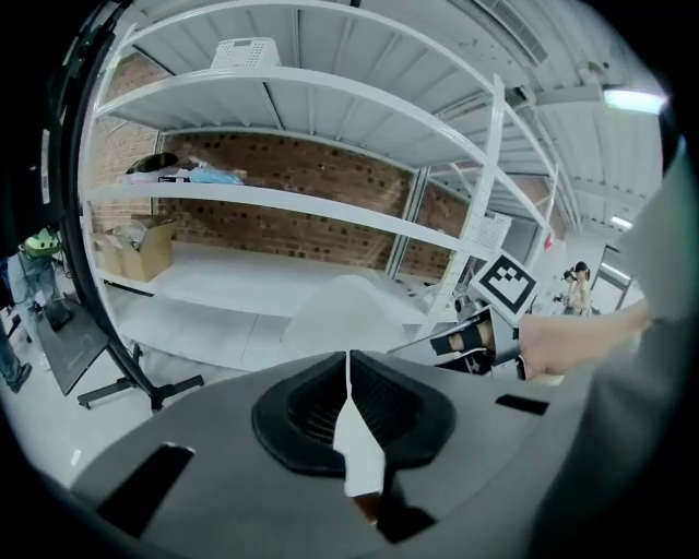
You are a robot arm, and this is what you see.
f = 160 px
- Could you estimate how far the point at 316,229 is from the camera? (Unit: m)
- 1.166 metres.
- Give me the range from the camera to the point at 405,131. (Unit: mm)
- 578 millimetres.
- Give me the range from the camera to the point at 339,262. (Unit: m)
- 1.315 metres.
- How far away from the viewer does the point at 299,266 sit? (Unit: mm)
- 1045 millimetres.
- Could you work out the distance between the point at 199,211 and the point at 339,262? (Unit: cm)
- 114.2 centimetres.
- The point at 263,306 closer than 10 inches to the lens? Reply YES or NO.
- NO.
